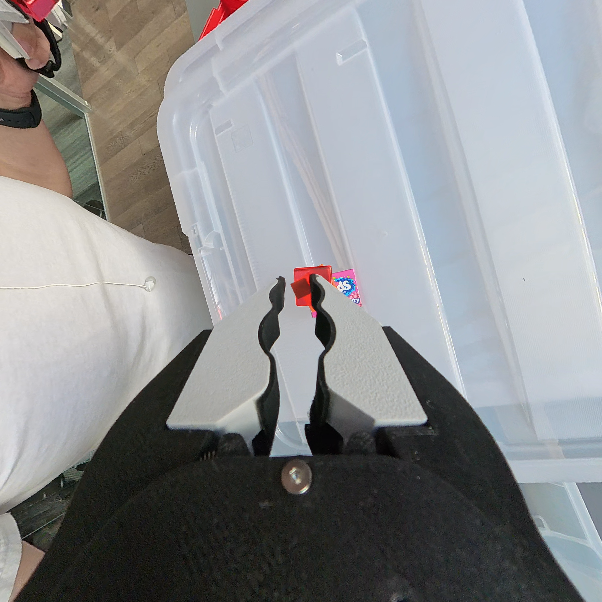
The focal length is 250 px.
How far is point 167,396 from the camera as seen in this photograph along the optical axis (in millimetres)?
71

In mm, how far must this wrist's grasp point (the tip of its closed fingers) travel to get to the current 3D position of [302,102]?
168

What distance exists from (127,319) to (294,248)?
0.752 ft

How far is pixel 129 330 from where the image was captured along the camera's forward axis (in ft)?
1.003

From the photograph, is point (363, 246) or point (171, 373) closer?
point (171, 373)

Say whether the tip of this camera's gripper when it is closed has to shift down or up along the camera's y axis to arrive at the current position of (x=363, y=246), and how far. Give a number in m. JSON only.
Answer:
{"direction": "up", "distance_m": 0.032}

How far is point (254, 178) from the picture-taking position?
0.236 metres

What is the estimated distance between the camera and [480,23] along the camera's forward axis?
0.562 feet

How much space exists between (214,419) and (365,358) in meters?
0.048

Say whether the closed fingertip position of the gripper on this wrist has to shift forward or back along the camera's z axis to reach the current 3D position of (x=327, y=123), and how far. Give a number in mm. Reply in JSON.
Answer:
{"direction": "forward", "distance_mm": 56}

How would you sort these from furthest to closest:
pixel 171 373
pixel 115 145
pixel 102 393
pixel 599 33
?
pixel 115 145, pixel 102 393, pixel 599 33, pixel 171 373

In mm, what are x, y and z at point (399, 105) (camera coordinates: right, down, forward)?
(75, -149, 193)

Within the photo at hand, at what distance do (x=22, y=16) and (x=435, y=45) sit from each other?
291mm

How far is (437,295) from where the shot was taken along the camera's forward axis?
19.8cm

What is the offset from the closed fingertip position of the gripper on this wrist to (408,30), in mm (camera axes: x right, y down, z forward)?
(81, -187, 33)

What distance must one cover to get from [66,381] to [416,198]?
1.175ft

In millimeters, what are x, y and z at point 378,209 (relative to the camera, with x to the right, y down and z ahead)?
(62, -74, 203)

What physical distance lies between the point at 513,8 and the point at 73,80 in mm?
3503

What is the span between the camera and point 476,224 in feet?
0.603

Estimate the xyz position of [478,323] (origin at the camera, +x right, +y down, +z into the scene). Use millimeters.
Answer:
(136, 17, 192)

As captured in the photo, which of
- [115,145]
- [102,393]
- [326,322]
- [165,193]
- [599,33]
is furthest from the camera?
[115,145]

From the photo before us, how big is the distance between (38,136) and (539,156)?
0.584 m

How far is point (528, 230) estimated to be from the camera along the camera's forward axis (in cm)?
17.4

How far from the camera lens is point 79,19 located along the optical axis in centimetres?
227.0

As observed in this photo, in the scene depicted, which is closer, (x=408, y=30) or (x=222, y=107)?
(x=408, y=30)

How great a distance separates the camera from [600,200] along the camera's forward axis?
162 millimetres

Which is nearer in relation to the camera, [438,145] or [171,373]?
[171,373]
